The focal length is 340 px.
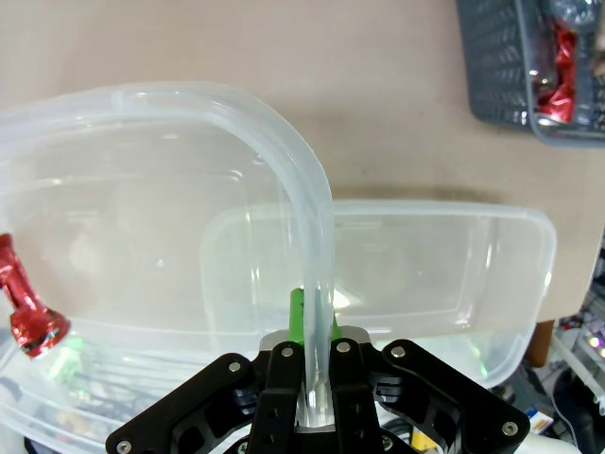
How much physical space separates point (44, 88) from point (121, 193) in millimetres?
175

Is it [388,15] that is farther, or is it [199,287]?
[199,287]

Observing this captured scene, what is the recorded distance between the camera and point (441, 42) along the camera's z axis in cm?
29.7

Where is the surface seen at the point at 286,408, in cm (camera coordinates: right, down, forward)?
(-0.4, 4.7, 8.4)

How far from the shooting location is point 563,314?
414mm

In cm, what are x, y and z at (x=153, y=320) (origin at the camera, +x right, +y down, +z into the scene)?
(-19.0, 11.0, 40.0)

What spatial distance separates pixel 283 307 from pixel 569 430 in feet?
8.449

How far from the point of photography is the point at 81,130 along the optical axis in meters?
0.321

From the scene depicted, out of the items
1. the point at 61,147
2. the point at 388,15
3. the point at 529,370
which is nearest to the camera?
the point at 388,15

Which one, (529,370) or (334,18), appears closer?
(334,18)

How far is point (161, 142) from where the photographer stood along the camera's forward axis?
1.078 feet

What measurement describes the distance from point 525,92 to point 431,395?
0.781ft

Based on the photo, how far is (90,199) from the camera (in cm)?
34.6

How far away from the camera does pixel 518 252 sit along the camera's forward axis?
373 millimetres

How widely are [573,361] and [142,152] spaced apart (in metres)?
1.931

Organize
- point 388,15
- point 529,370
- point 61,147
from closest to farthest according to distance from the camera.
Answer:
point 388,15 → point 61,147 → point 529,370

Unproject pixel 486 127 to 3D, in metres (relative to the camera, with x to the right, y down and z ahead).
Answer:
(0.201, -0.116, 0.326)

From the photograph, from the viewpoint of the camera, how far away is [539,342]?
1433 mm

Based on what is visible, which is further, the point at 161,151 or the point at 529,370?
the point at 529,370

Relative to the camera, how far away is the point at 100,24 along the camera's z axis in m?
0.283

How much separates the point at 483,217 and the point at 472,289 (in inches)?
3.78

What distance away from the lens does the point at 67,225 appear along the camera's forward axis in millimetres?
357

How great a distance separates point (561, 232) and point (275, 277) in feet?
1.251
